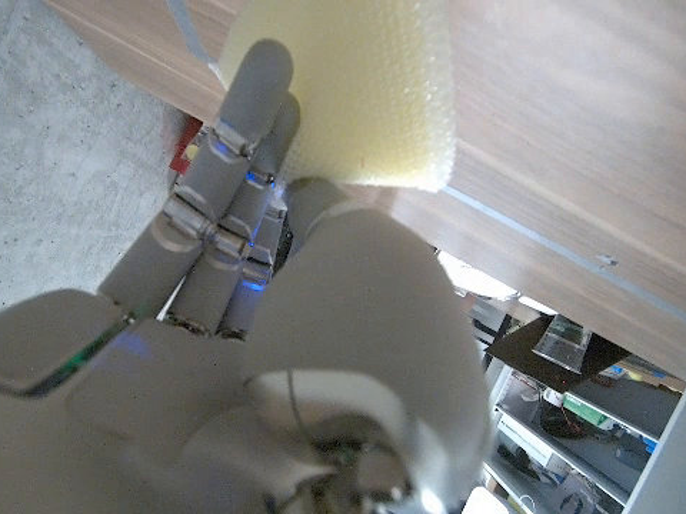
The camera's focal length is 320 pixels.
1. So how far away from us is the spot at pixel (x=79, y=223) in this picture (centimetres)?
It's roughly 56.6 centimetres from the lens.
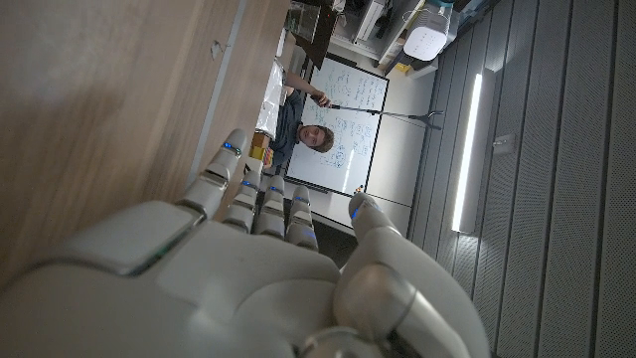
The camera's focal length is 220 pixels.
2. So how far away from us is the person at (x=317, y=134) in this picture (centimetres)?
It's roughly 169.6 centimetres from the lens.
